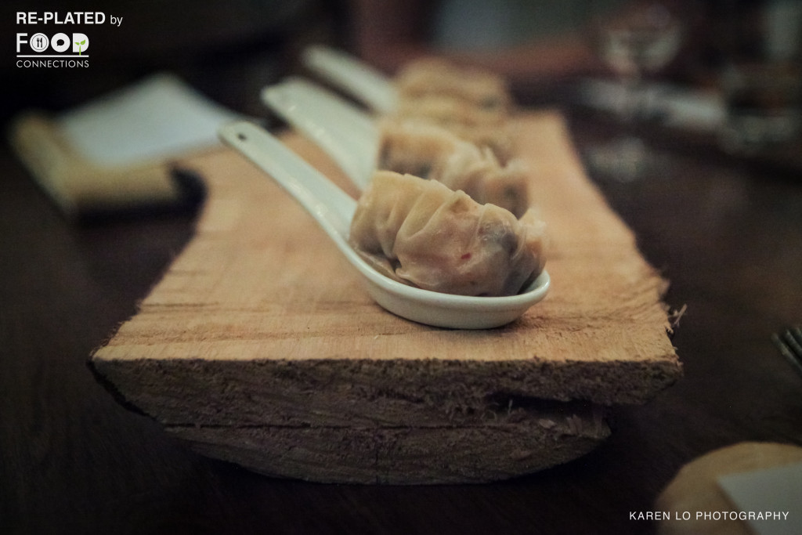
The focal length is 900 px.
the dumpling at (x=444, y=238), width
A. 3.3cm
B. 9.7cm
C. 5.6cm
A.
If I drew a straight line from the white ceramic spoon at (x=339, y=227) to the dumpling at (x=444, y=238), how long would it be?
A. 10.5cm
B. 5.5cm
B.
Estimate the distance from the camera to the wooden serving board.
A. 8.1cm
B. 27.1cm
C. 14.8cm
B.
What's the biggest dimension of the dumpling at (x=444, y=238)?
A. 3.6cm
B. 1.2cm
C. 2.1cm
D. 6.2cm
D.
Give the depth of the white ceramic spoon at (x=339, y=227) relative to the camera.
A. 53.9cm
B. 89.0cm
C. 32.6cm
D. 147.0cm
C.
